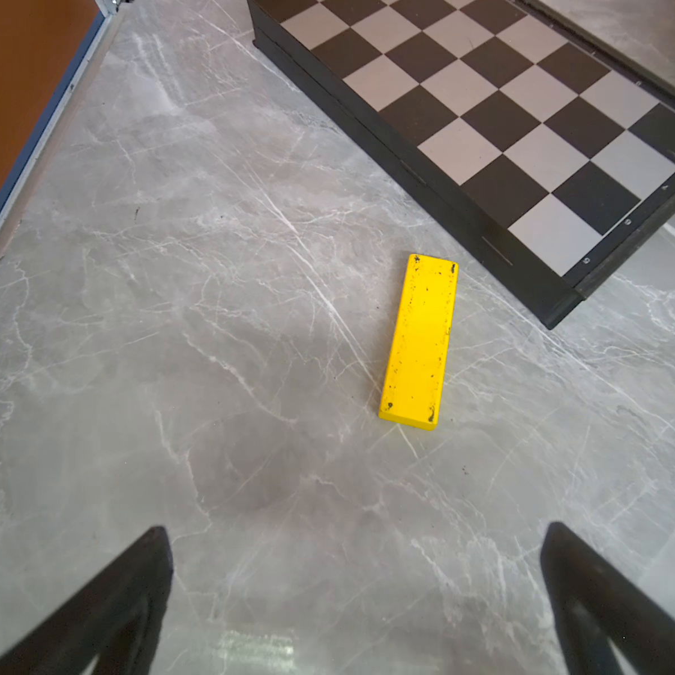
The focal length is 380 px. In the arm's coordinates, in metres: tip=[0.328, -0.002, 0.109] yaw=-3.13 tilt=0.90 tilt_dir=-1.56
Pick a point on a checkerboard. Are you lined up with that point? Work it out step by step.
Checkerboard: at (568, 146)
Where the gripper would land if lowered vertically: (358, 531)
Offset right in the image ≈ 0.123 m
Offset up in the image ≈ 0.192 m
Image right, in the arm's axes = (cos(yaw), sin(yaw)) = (cos(-3.13), sin(-3.13)) = (-1.000, -0.012)
Image up, in the arm's axes = (-sin(yaw), cos(yaw)) = (0.012, -1.000)
Move = offset right × image right + offset up × image up = 0.123 × (-1.000, -0.012) + 0.192 × (0.012, -1.000) = (-0.121, -0.193) m
Target = tip + move = (0.328, -0.002) + (-0.121, -0.193) = (0.207, -0.195) m
Distance to move = √((-0.121)² + (-0.193)²) = 0.228 m
Lined up (within 0.02 m)? 0.228 ≥ 0.02, so no
